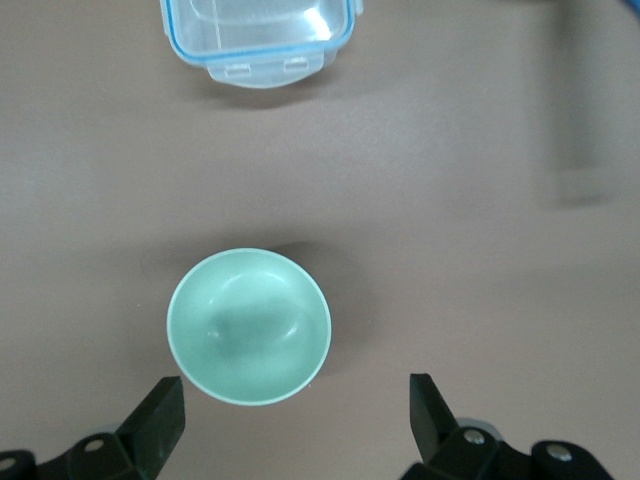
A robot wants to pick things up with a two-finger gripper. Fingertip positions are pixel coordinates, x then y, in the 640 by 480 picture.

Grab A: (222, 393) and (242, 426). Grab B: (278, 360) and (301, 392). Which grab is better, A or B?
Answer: B

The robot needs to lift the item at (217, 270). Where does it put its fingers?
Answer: [[203, 395], [263, 341]]

